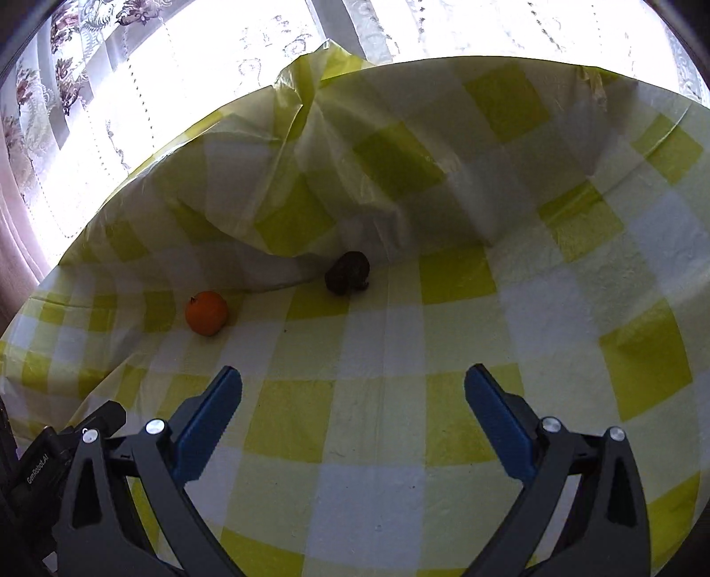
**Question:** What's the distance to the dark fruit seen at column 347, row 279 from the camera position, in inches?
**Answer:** 8.4 inches.

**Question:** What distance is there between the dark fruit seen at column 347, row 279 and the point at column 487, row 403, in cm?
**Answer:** My estimate is 14.7 centimeters.

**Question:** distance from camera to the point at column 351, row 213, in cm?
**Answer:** Close to 21.2 centimeters.

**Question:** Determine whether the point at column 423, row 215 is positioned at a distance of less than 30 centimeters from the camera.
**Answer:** Yep

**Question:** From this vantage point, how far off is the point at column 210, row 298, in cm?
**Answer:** 23.1 centimeters or so.

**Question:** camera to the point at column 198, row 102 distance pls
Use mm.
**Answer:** Close to 230 millimeters.

